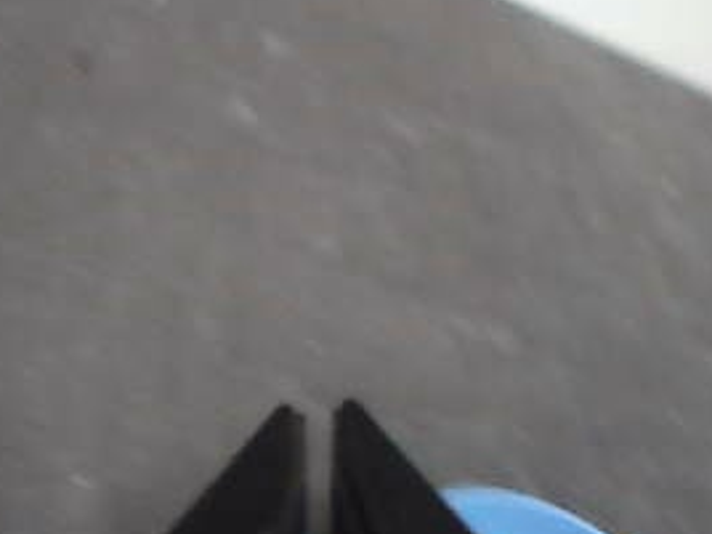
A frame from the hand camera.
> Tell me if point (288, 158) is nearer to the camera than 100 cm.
Yes.
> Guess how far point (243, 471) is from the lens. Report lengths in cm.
10.8 cm.
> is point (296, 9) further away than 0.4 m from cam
Yes.
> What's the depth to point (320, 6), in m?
0.638 m.
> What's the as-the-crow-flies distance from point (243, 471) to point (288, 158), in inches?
16.4 in.
